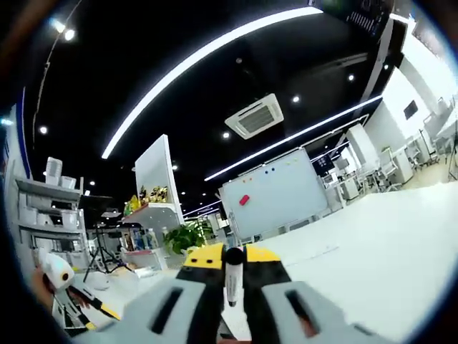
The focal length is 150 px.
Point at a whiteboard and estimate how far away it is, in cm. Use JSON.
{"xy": [285, 190], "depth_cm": 129.8}
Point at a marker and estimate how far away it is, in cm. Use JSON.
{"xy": [234, 256], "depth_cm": 10.2}
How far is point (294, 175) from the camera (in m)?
1.282
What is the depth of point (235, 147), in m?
3.815
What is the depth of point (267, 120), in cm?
271.2
